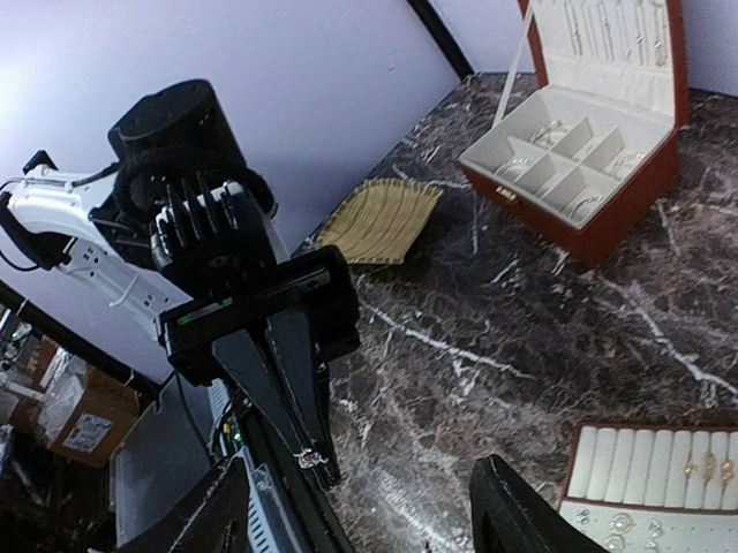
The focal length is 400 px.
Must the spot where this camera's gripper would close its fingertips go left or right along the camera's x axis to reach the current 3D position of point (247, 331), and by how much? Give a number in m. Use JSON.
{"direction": "left", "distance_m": 0.050}

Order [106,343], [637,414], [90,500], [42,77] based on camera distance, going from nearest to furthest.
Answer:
[637,414]
[42,77]
[106,343]
[90,500]

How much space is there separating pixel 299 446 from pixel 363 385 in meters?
0.308

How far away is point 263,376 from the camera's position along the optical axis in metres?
0.163

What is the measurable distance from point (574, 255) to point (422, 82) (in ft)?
1.969

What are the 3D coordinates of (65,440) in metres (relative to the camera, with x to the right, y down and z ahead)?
(-0.666, 0.370, 0.674)

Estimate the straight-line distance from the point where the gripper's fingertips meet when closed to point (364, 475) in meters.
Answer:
0.322

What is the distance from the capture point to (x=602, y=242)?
33.4 cm

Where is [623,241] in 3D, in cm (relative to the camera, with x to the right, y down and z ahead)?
(27.2, -3.7, 34.3)

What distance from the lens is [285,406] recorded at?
0.159 metres

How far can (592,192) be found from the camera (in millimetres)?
393

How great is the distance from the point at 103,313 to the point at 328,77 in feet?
2.152

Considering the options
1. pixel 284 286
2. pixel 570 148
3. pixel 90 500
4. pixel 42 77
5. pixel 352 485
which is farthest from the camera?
pixel 90 500

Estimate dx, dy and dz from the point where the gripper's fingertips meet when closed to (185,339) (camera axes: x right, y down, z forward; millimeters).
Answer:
(-80, -24, 75)

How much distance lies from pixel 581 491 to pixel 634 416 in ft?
0.252

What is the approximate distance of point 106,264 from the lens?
1.419 ft

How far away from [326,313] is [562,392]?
0.234m

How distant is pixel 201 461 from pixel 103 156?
546mm

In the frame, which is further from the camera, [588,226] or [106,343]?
[106,343]

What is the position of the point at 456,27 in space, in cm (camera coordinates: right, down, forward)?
(20.8, -53.4, 70.9)

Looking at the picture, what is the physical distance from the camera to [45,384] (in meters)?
0.708

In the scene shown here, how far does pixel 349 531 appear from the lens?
34.3cm

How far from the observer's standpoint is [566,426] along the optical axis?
0.284 m

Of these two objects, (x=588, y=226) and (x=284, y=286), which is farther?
(x=588, y=226)

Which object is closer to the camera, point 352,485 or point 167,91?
point 167,91

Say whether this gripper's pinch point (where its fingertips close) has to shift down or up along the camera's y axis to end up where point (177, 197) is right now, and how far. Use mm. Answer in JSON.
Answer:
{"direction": "up", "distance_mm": 76}

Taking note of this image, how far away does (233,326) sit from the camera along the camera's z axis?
170 millimetres
